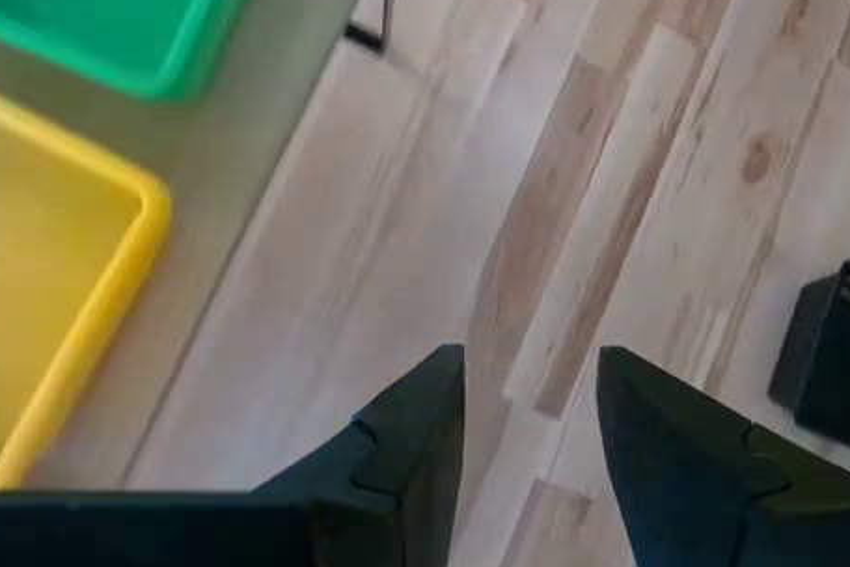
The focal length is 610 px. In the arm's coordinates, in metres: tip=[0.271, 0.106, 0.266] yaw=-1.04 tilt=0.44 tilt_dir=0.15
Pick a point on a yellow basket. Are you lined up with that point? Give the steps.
Yellow basket: pixel (25, 217)
Where the gripper would land: (429, 325)
Error right in the image ≈ -0.159 m
Error up in the image ≈ 0.046 m
Image right, in the arm's axes = (cos(yaw), sin(yaw)) = (cos(-1.04), sin(-1.04)) = (0.506, -0.862)
Image up, in the arm's axes = (-sin(yaw), cos(yaw)) = (0.862, 0.506)
Move = error right × image right + error up × image up = -0.159 × (0.506, -0.862) + 0.046 × (0.862, 0.506) = (-0.041, 0.160) m
Target = tip + move = (0.271, 0.106) + (-0.041, 0.160) = (0.230, 0.266) m
Length of the move = √((-0.041)² + 0.160²) = 0.165 m
Lined up (within 0.02 m)? 0.165 ≥ 0.02, so no
